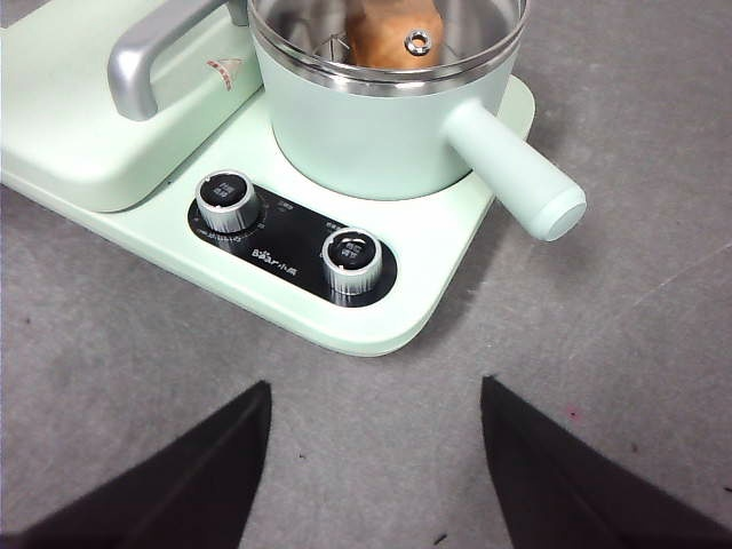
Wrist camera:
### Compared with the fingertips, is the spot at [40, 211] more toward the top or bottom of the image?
The spot at [40, 211] is nearer the top of the image than the fingertips.

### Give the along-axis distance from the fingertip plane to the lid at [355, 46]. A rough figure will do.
About 24 centimeters.

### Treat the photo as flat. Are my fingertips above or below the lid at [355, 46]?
The fingertips appear below the lid at [355, 46] in the photo.

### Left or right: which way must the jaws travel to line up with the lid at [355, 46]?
Left.

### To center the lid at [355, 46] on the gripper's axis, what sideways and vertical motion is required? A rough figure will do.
1 centimeter to the left, then 9 centimeters up.

